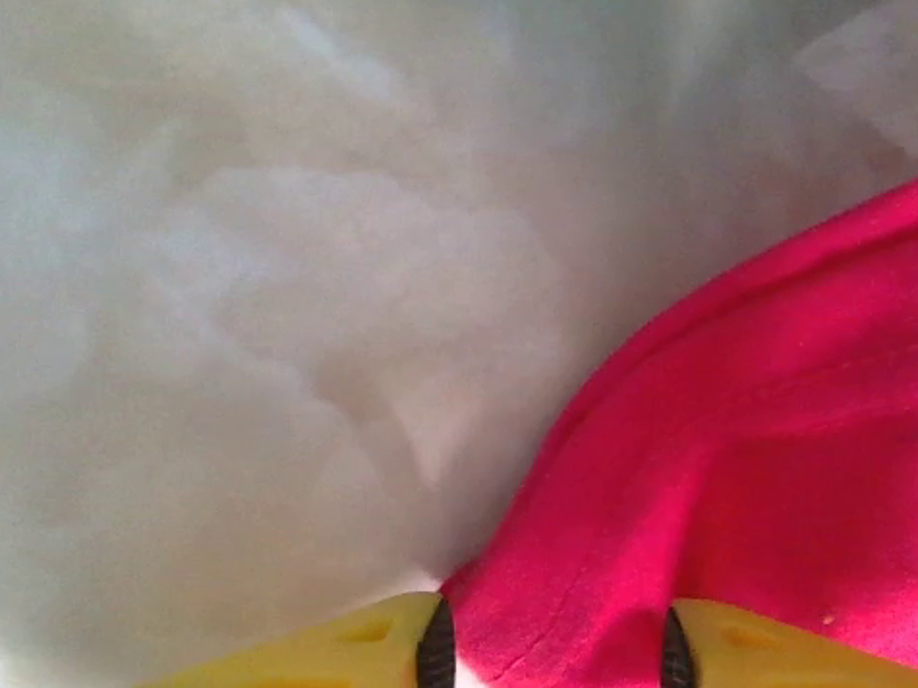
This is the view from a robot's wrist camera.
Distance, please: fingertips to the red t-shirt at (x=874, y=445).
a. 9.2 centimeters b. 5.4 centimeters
b
